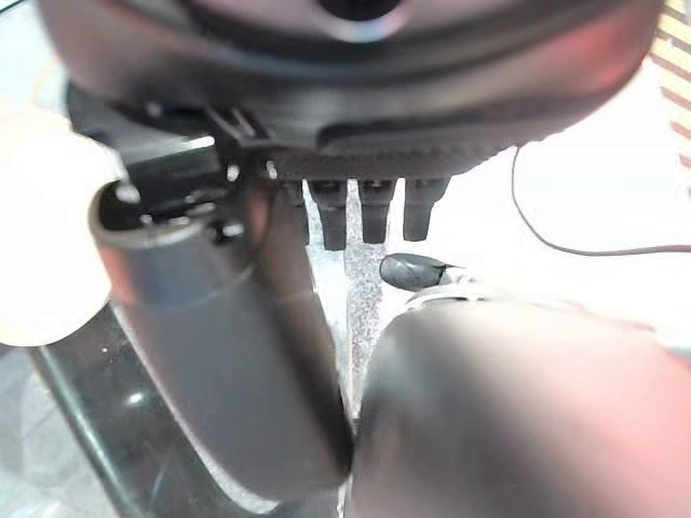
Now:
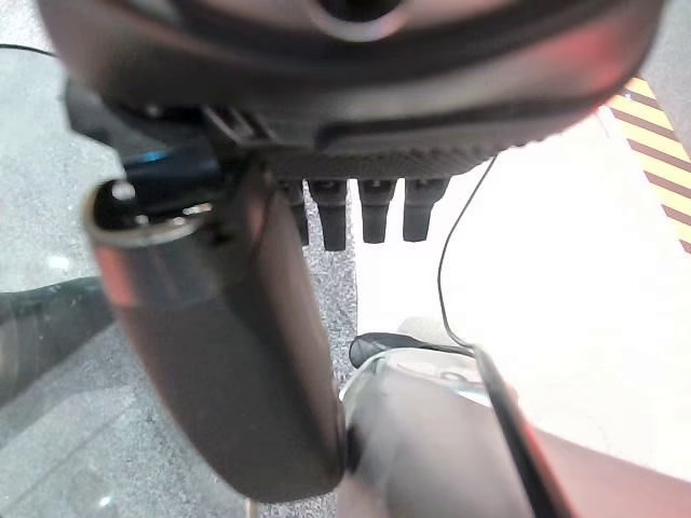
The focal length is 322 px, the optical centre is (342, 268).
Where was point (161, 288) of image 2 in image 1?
on the gripper
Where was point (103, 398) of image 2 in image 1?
hidden
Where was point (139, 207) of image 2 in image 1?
on the gripper
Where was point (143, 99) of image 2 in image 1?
on the gripper
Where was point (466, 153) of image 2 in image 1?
on the gripper
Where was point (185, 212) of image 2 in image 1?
on the gripper
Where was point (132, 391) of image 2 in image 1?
hidden
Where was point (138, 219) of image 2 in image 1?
on the gripper
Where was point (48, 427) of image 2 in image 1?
hidden
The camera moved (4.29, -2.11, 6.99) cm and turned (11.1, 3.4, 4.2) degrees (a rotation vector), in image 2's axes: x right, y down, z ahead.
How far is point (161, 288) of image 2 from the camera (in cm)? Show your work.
Match in image 1: it moves with the camera, so can't triangulate
Depth by eye ≈ 5.9 cm
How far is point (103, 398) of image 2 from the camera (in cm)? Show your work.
Match in image 1: hidden, so can't triangulate
Depth by eye ≈ 57.8 cm
